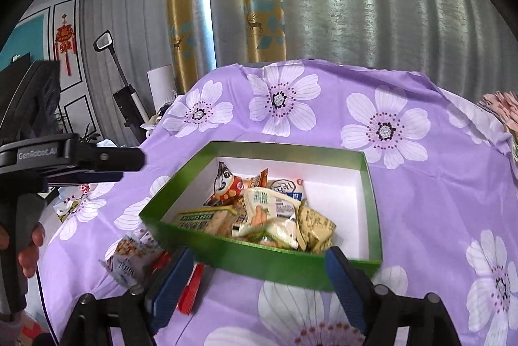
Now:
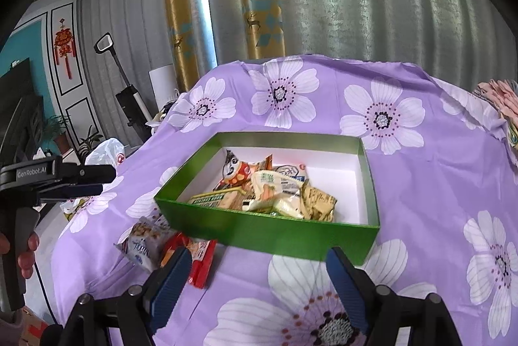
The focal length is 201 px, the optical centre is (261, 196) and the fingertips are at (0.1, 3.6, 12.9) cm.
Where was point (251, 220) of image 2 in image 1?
[241, 248]
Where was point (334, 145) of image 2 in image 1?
[334, 159]
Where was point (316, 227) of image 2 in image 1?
[311, 260]
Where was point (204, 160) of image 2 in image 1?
[195, 171]
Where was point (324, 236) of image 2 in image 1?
[320, 268]
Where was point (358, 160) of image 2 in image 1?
[360, 177]
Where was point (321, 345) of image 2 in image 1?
out of view
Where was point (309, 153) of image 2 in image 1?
[308, 167]
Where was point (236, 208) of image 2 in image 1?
[225, 231]
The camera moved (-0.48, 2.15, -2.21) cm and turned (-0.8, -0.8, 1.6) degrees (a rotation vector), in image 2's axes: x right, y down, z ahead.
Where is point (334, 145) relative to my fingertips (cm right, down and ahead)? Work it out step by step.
In image 1: (334, 159)
Lens distortion: small
Without the rotation = (334, 159) rotated by (0.8, 0.8, -1.6) degrees = (336, 154)
Shift in y = 154 - 145 = 9 px, too small to triangulate
Estimated depth: about 32.1 cm
Right of the camera: about 12.5 cm
Down from the camera: about -8.7 cm
From the fingertips = (right, down, depth) - fingertips = (12.5, -8.7, 32.1) - (0.1, 3.6, 12.9) = (12.4, -12.3, 19.2) cm
Between the fingers? no
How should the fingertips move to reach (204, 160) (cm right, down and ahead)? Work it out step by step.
In image 1: (195, 171)
Lens distortion: too large to triangulate
Estimated depth: about 34.2 cm
Right of the camera: about -10.1 cm
Down from the camera: about -6.4 cm
From the fingertips = (right, down, depth) - fingertips = (-10.1, -6.4, 34.2) - (0.1, 3.6, 12.9) = (-10.2, -10.0, 21.3) cm
Between the fingers? no
